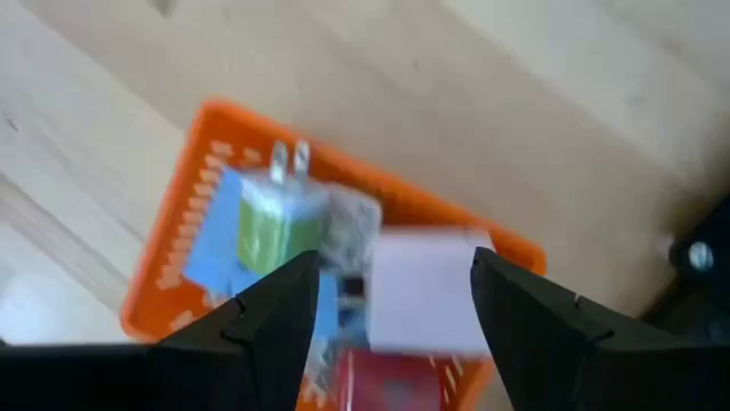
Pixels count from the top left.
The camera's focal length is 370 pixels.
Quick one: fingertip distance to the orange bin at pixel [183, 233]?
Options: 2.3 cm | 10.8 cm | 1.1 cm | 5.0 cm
10.8 cm
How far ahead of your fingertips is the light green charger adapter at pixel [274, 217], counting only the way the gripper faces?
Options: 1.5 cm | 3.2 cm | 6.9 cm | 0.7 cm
3.2 cm
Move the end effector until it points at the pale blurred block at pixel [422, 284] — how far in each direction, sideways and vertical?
1.0 cm right, 1.6 cm down.
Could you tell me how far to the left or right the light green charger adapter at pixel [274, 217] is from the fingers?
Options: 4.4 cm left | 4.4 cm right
4.4 cm left
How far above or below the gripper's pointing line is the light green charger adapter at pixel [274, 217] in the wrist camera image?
0.2 cm up.
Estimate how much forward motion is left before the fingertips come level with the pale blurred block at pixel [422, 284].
1.4 cm.
